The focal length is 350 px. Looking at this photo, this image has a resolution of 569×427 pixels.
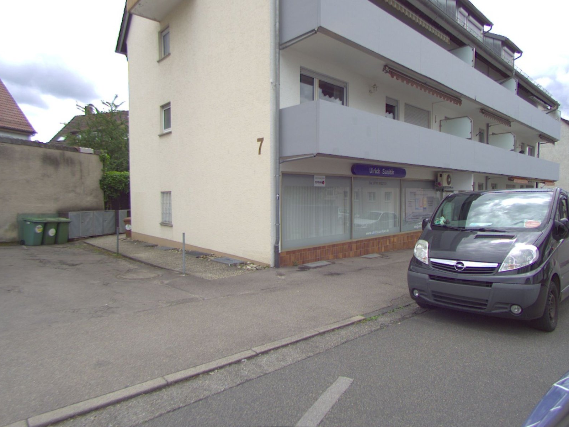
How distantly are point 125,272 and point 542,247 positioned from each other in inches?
316

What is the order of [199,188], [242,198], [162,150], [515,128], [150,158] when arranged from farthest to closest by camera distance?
[515,128]
[150,158]
[162,150]
[199,188]
[242,198]

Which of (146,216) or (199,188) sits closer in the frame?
(199,188)

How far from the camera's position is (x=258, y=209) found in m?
9.14

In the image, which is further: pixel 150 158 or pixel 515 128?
pixel 515 128

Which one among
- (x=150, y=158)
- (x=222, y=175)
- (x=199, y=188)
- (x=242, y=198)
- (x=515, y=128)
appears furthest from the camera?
(x=515, y=128)

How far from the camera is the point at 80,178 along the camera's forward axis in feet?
55.4

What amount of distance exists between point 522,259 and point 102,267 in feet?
30.8

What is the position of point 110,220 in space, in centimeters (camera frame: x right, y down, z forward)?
(-874, 33, 1767)

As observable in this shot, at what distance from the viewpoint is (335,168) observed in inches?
410

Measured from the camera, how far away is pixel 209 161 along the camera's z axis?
10.8 metres

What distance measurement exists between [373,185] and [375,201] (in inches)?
21.2

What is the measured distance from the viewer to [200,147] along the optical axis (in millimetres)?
11251

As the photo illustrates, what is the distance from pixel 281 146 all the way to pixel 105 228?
1248cm

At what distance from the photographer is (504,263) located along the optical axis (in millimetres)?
4582

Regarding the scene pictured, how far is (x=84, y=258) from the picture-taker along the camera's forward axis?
11.1m

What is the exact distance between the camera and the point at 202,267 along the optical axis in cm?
912

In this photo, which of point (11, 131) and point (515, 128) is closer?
point (515, 128)

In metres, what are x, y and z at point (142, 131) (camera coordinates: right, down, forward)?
(-6.03, -3.34, 14.83)

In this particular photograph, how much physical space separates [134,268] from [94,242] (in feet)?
22.3

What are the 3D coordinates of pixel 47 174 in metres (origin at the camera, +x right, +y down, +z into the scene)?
(-10.29, -1.64, 15.18)

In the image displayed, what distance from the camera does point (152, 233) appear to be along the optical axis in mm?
14458

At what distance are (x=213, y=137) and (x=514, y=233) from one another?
324 inches
